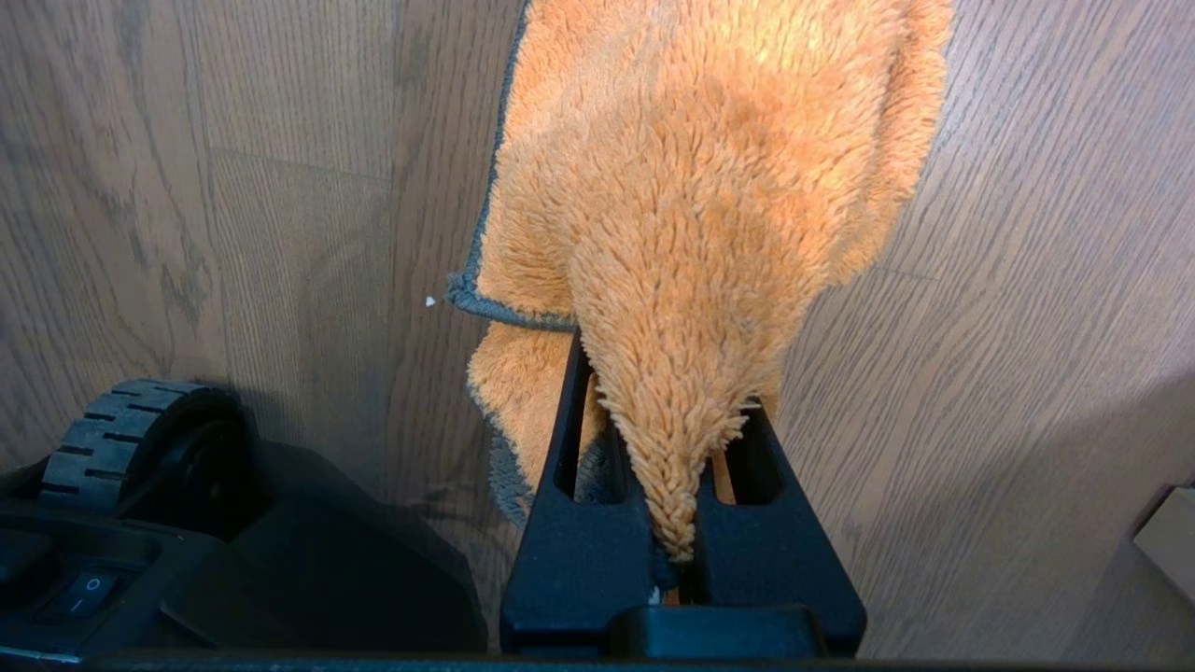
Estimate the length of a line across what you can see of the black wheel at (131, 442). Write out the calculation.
Real size ≈ 6.1 cm
Edge pixels: (99, 397), (151, 471)
Size in the image = √((151 - 99)² + (471 - 397)²) = 90 px
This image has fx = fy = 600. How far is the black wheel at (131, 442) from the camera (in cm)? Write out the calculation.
Depth = focal length · real size / size in the image = 600 · 6.1 / 90 = 40.7 cm
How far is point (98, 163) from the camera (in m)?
0.411
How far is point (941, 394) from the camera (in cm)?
42.1
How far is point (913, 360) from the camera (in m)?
0.412
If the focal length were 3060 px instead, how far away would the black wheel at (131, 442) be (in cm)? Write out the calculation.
Depth = focal length · real size / size in the image = 3060 · 6.1 / 90 = 207.4 cm
